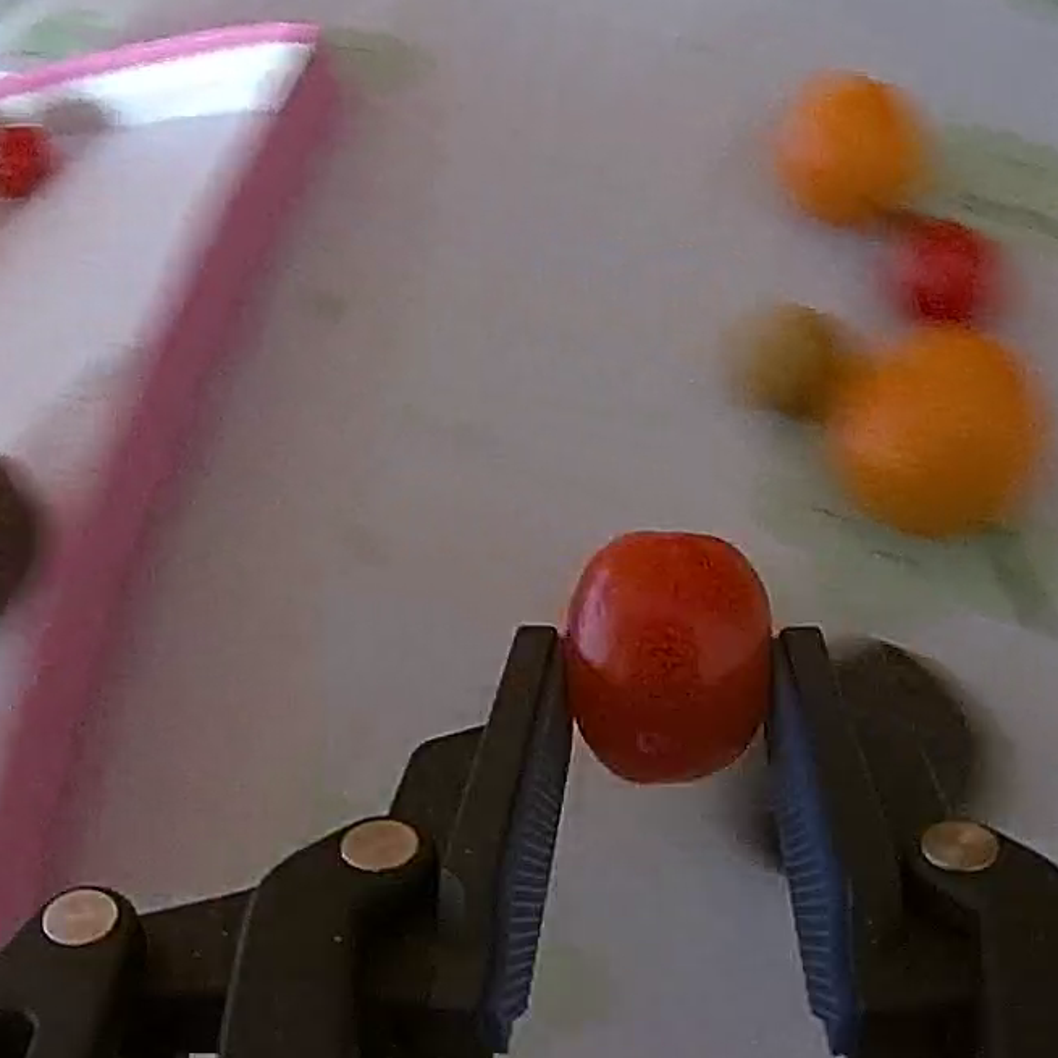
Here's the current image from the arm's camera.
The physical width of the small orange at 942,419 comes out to 4 centimeters.
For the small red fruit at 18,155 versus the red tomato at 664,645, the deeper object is the small red fruit.
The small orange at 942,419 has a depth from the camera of 17 centimeters.
